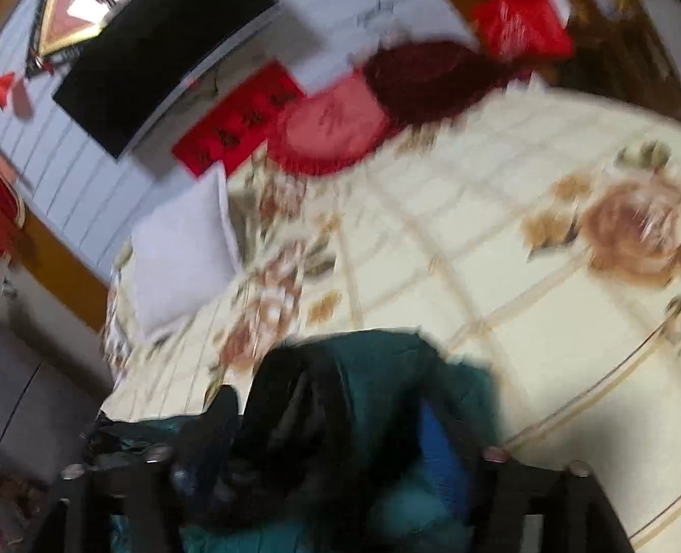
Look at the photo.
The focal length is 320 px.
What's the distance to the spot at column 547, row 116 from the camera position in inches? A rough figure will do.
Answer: It's roughly 15 in from the lens.
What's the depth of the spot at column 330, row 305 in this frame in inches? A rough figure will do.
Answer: Roughly 15 in.
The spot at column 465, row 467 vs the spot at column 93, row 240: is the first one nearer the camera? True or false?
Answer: true
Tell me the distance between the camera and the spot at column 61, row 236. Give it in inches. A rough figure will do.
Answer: Estimated at 39 in.
